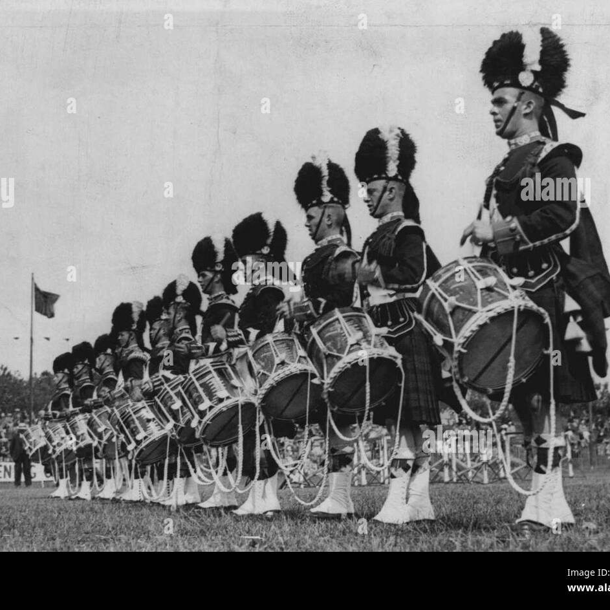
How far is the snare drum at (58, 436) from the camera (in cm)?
1223.4
